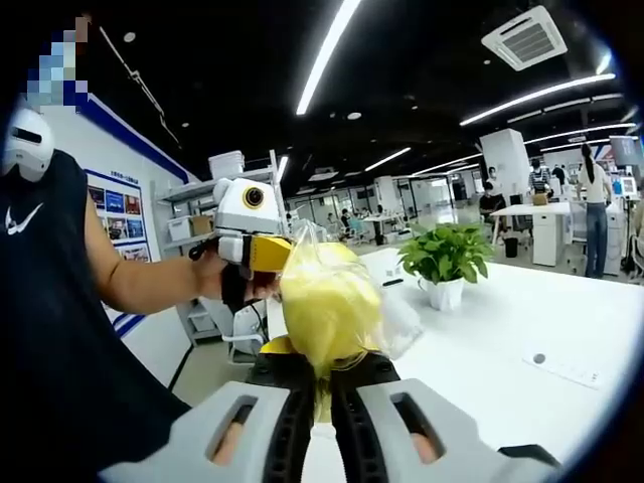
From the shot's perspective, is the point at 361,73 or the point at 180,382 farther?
the point at 361,73

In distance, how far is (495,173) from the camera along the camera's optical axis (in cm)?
358.7

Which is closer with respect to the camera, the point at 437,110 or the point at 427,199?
the point at 437,110

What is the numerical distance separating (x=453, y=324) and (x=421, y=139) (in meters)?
4.672

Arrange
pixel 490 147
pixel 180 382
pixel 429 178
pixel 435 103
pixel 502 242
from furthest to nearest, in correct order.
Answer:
1. pixel 429 178
2. pixel 490 147
3. pixel 502 242
4. pixel 435 103
5. pixel 180 382

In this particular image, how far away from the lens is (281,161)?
4.424 metres

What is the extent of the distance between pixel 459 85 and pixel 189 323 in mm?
4909

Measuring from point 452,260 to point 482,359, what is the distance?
0.338 metres

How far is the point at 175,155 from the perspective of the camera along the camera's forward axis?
2521 mm

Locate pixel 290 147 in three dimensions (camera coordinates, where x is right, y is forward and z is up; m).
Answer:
(-0.674, 3.977, 1.825)

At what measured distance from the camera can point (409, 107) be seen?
2852 millimetres

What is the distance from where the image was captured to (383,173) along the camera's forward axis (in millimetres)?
5685

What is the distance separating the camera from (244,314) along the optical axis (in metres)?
1.280

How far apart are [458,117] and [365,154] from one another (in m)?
2.560

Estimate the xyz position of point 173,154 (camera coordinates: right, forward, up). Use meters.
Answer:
(-2.277, 2.445, 1.266)

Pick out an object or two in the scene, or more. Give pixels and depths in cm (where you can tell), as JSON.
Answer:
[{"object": "potted green plant", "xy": [445, 260], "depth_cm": 57.9}, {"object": "square ceiling vent", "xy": [530, 37]}, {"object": "clear plastic bag", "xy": [327, 302]}, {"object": "broad white table", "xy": [564, 332]}]

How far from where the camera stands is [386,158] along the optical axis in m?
5.054

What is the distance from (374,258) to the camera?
172.3 centimetres
